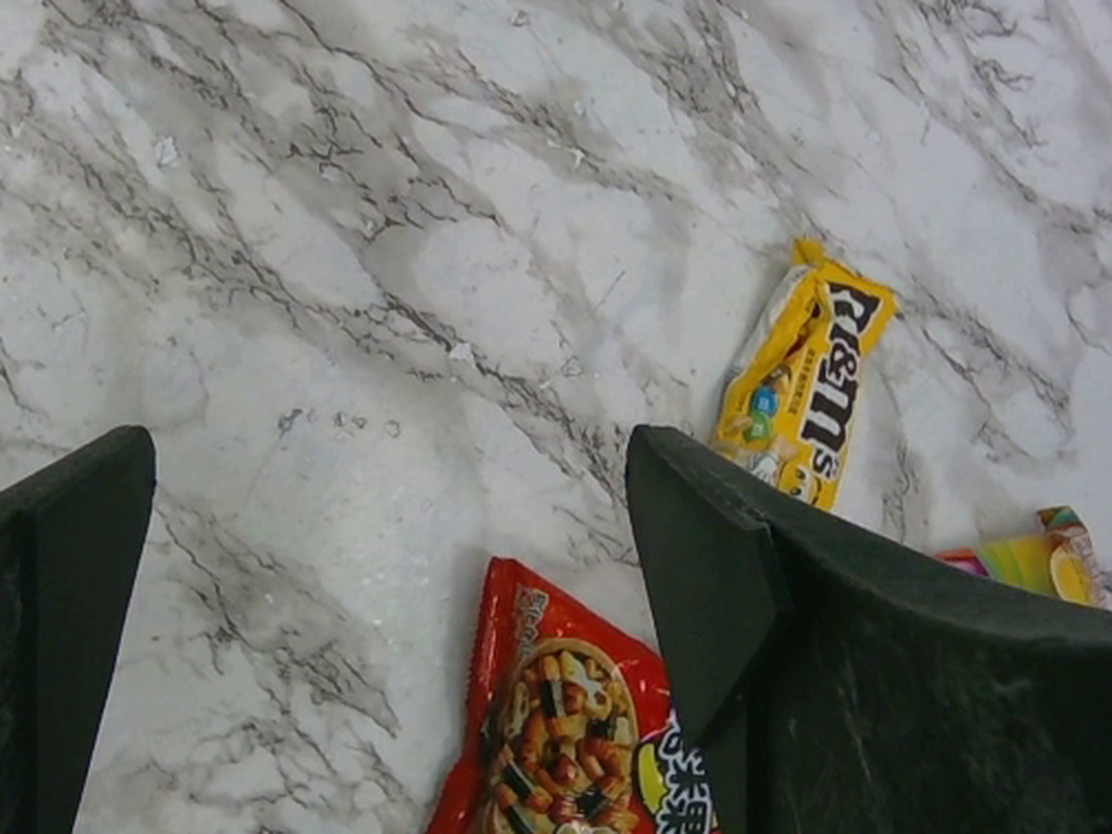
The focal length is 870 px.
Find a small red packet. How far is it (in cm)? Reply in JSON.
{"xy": [580, 769], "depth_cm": 25.7}
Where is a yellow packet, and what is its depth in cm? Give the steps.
Position in the image: (793, 379)
Endpoints: (742, 350), (857, 387)
Span in the image = sqrt((857 - 742)^2 + (387 - 350)^2) = 121 px
Actual span: about 4.6 cm
Distance = focal length * actual span / span in the image = 870 * 4.6 / 121 = 33.1 cm
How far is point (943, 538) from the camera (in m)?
0.361
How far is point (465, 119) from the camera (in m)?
0.324
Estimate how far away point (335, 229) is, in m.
0.304
